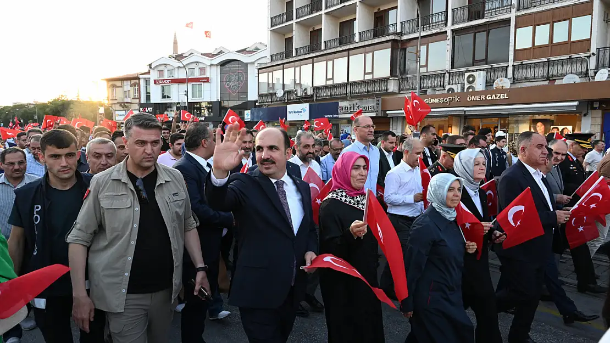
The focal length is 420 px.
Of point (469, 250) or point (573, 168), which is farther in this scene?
point (573, 168)

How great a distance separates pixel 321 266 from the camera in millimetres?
2984

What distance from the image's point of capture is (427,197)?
141 inches

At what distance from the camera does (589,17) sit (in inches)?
658

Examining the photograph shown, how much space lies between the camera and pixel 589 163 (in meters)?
9.45

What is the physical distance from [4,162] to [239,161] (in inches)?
126

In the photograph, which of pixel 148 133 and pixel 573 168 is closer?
pixel 148 133

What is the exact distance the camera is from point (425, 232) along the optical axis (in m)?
3.32

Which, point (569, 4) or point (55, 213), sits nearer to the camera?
point (55, 213)

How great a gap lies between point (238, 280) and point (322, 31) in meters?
29.8

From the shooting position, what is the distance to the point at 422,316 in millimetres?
3277

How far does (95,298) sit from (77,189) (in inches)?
37.4

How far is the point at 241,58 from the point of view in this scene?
51.7m

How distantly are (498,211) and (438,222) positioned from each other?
64.4 inches

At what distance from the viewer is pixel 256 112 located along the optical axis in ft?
123

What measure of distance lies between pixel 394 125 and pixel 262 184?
2321 cm

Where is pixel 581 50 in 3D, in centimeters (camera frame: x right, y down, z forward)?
(1134, -499, 1708)

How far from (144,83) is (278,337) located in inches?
2543

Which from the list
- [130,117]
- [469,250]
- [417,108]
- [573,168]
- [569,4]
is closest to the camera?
[130,117]

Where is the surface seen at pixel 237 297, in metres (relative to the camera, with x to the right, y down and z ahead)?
(-0.48, 0.88, 2.91)

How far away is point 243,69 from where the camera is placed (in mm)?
52281

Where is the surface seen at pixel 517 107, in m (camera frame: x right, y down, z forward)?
(9.20, -2.76, 18.00)

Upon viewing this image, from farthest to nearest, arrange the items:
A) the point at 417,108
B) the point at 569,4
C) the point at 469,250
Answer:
the point at 569,4
the point at 417,108
the point at 469,250
